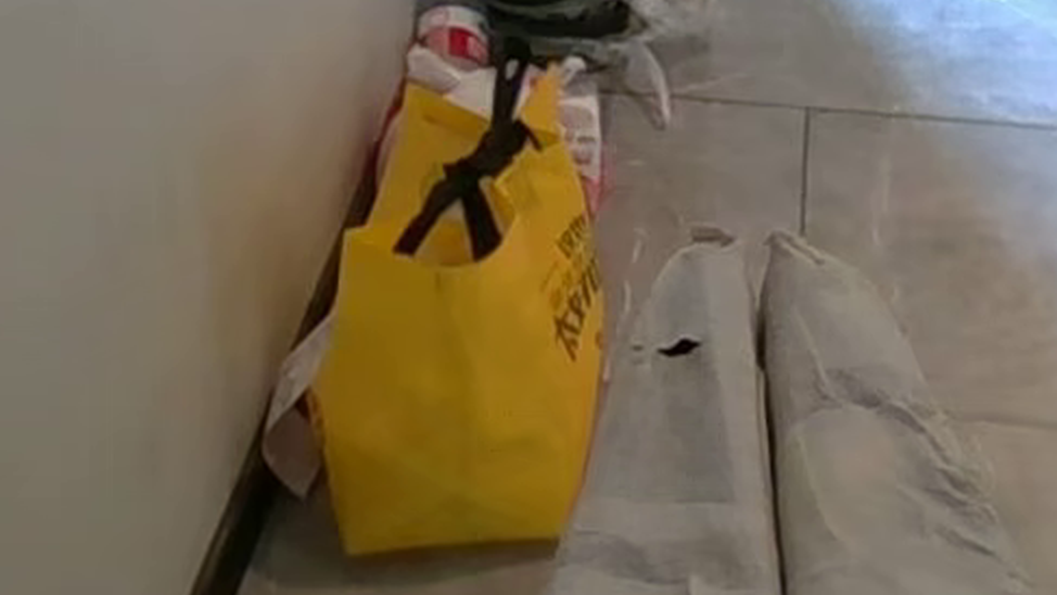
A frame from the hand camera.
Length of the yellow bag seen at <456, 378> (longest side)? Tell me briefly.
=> 29.9 centimetres or so.
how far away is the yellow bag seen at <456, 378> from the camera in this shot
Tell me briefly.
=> Roughly 82.3 centimetres.
